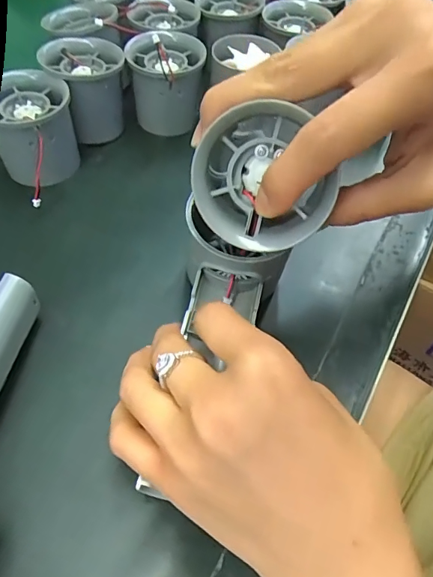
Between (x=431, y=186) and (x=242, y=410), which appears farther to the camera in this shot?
(x=431, y=186)

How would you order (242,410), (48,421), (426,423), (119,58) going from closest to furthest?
(242,410) < (48,421) < (119,58) < (426,423)

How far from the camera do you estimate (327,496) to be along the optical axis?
0.456 ft

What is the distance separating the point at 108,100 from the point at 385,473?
0.28 meters

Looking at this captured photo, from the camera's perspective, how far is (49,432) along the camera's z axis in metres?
0.21

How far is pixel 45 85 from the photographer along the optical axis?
0.933 feet

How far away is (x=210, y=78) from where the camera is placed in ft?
1.02

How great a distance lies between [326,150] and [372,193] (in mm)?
40

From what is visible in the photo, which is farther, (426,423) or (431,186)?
(426,423)

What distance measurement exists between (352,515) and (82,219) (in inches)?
8.83

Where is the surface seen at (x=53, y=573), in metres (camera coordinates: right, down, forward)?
(-0.065, 0.114, 0.177)

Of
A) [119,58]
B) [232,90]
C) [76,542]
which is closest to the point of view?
[232,90]

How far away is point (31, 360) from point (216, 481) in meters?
0.13

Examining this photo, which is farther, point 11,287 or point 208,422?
point 11,287

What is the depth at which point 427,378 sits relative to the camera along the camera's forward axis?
2.613ft

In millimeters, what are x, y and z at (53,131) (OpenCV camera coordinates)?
(-100, -97, 273)

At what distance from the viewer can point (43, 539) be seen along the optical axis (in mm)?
184

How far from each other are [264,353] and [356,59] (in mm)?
102

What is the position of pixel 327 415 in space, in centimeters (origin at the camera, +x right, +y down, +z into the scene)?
(3.7, 4.2, 14.8)

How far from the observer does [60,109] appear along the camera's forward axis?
274 millimetres

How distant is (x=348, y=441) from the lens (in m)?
0.15

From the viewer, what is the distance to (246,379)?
14.0 cm

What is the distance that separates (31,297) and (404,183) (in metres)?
0.18
